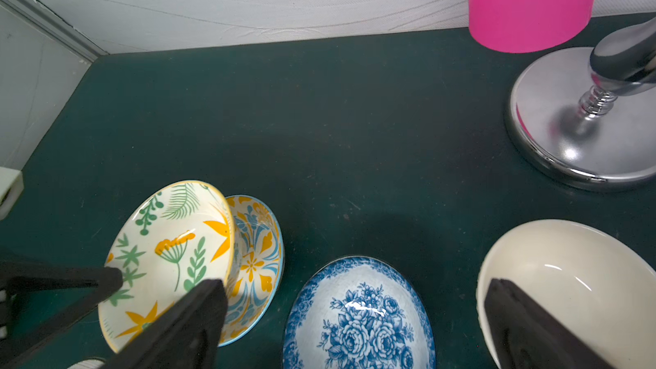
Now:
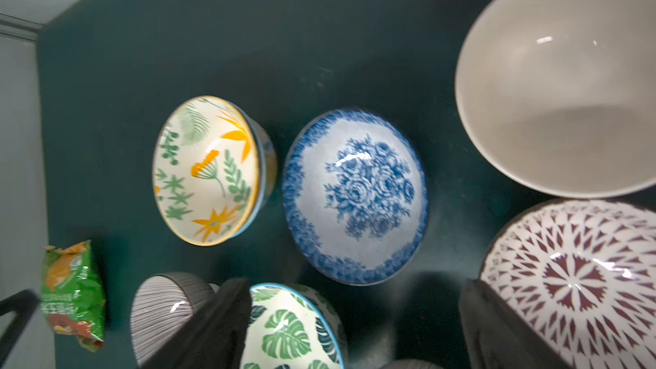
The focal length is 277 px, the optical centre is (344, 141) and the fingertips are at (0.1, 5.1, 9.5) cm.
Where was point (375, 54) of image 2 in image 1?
[402, 212]
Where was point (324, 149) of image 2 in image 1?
[337, 284]
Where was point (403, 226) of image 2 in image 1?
out of view
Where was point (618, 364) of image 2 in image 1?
out of view
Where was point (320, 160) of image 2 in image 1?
[330, 293]
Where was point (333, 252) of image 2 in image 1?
out of view
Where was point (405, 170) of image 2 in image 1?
[408, 336]
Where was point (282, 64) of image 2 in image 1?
[316, 184]
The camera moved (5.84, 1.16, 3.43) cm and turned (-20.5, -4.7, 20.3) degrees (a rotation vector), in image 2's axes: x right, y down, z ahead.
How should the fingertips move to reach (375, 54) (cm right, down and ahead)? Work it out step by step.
Same point in image 1: (402, 212)
Lens distortion: small
Without the rotation = (402, 212) rotated by (20.5, 4.7, -20.3) degrees = (429, 85)
Disparity in x = 429 - 375 = 54 px
Pixels from centre = 429 - 344 = 85 px
Depth = (focal length · move right - pixels from centre · move ahead) / disparity = (277 · 5.84 - 85 · 3.43) / 54 = (1617.68 - 291.55) / 54 = 1326.13 / 54 = 24.6 cm
Right of the camera ≈ 2.7 cm
Down from the camera ≈ -7.2 cm
From the fingertips = (right, down, depth) - fingertips = (2.7, -7.2, 24.6) - (0.1, 5.1, 9.5) = (2.6, -12.3, 15.1) cm
If I closed now, would that point be between the fingertips? no
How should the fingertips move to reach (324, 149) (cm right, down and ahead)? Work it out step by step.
Same point in image 1: (337, 284)
Lens distortion: small
Without the rotation = (337, 284) rotated by (20.5, 4.7, -20.3) degrees = (388, 167)
Disparity in x = 388 - 324 = 64 px
Pixels from centre = 388 - 344 = 44 px
Depth = (focal length · move right - pixels from centre · move ahead) / disparity = (277 · 5.84 - 44 · 3.43) / 64 = (1617.68 - 150.92) / 64 = 1466.76 / 64 = 22.9 cm
Right of the camera = (x - centre x) · depth / focal length = (324 - 344) · 22.9 / 277 = -1.7 cm
Down from the camera = (y - centre y) · depth / focal length = (149 - 141) · 22.9 / 277 = 0.7 cm
From the fingertips = (right, down, depth) - fingertips = (-1.7, 0.7, 22.9) - (0.1, 5.1, 9.5) = (-1.8, -4.4, 13.4) cm
If I closed now, would that point be between the fingertips? no
